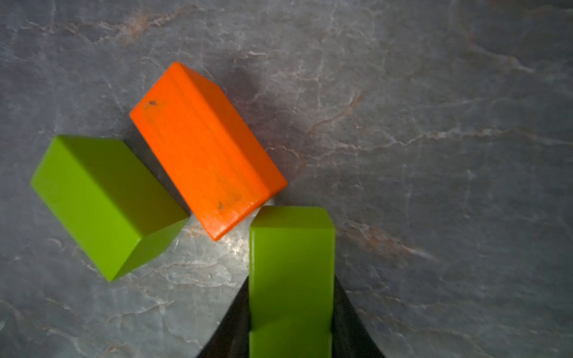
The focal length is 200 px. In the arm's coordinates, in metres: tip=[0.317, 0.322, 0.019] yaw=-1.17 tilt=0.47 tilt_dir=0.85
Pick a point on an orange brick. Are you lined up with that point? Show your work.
Orange brick: pixel (223, 173)
Where the gripper would land: (288, 289)
Offset right in the picture ≈ -0.018 m
Offset up in the picture ≈ 0.051 m
Picture right, in the arm's axes = (cos(yaw), sin(yaw)) = (cos(-1.17), sin(-1.17)) = (0.390, -0.921)
Picture up, in the arm's axes = (-sin(yaw), cos(yaw)) = (0.921, 0.390)
Move = offset right × picture right + offset up × picture up = -0.018 × (0.390, -0.921) + 0.051 × (0.921, 0.390) = (0.040, 0.036) m
Goal = tip + move = (0.317, 0.322) + (0.040, 0.036) = (0.357, 0.358) m
Length of the move = √(0.040² + 0.036²) = 0.054 m
Lined up (within 0.02 m)? 0.054 ≥ 0.02, so no
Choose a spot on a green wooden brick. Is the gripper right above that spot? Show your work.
Green wooden brick: pixel (120, 214)
Where the gripper would land: (288, 289)
Offset right in the picture ≈ -0.066 m
Offset up in the picture ≈ 0.036 m
Picture right, in the arm's axes = (cos(yaw), sin(yaw)) = (cos(-1.17), sin(-1.17)) = (0.390, -0.921)
Picture up, in the arm's axes = (-sin(yaw), cos(yaw)) = (0.921, 0.390)
Move = offset right × picture right + offset up × picture up = -0.066 × (0.390, -0.921) + 0.036 × (0.921, 0.390) = (0.007, 0.075) m
Goal = tip + move = (0.317, 0.322) + (0.007, 0.075) = (0.324, 0.397) m
Length of the move = √(0.007² + 0.075²) = 0.075 m
Lined up (within 0.02 m)? 0.075 ≥ 0.02, so no
